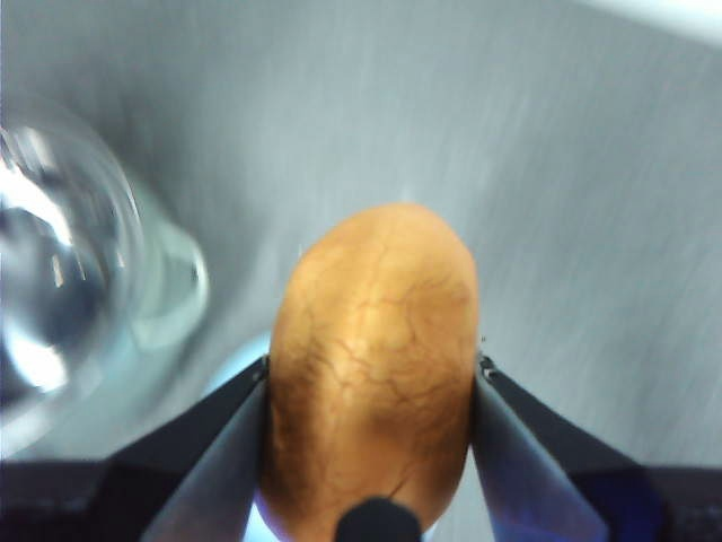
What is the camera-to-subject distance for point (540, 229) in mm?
485

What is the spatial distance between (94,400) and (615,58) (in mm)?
573

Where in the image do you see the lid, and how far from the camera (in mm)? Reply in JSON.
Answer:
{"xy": [56, 283], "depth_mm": 351}

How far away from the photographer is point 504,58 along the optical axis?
1.743ft

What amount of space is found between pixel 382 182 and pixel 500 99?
0.15 metres

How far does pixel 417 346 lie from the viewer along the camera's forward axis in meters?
0.10

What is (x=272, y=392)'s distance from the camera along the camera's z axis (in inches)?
4.41

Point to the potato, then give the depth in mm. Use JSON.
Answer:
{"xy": [373, 394], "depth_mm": 94}

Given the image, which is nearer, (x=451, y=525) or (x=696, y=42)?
(x=451, y=525)

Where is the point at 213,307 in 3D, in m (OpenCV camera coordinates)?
(-0.135, 0.033, 0.440)

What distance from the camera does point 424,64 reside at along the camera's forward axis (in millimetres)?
522

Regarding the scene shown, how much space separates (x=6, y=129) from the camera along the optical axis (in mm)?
342

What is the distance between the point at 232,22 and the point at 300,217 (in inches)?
8.76

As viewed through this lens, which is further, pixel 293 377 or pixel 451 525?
pixel 451 525

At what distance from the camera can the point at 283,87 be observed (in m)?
0.50

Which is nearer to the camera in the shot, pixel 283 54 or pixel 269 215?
pixel 269 215

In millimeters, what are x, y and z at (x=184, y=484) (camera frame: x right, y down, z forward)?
(-28, 32, 77)

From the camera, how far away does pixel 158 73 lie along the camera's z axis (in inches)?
19.48

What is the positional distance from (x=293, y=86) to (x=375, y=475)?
1.541 ft
